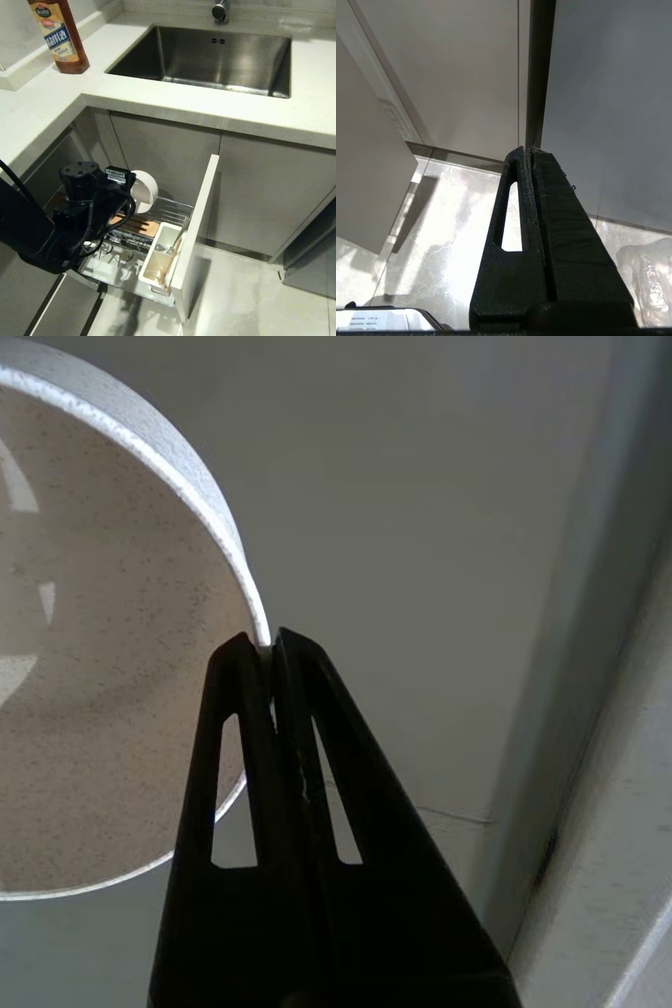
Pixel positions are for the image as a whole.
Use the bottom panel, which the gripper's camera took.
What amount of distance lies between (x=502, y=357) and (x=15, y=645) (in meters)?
0.163

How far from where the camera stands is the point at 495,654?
27.3 cm

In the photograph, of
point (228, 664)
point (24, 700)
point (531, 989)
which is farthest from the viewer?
point (531, 989)

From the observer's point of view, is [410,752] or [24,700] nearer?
[24,700]

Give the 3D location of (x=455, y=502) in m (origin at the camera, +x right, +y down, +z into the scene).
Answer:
(0.039, -0.057, 0.241)

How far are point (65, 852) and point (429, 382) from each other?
17.7 cm

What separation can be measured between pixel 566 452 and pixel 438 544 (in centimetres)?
4.9

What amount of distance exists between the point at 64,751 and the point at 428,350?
6.35 inches

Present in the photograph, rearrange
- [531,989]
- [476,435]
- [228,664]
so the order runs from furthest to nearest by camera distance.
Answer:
[531,989] > [476,435] > [228,664]

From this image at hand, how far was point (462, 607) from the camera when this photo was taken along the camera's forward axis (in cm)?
26.4

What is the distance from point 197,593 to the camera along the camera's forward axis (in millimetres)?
147

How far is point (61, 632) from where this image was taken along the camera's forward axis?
15.8cm

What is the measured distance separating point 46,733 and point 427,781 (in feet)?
0.638

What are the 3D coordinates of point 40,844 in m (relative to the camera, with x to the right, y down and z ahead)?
(-0.070, 0.041, 0.149)

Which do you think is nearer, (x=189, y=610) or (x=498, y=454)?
(x=189, y=610)

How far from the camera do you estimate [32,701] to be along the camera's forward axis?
16.0cm

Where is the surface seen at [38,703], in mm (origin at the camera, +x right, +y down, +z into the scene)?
(-76, 8, 161)

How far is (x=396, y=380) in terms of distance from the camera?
0.731ft

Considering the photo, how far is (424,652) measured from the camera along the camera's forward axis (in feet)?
0.914

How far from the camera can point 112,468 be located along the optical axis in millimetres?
135

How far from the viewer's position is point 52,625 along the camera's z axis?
157mm

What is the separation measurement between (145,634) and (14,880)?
0.065 meters
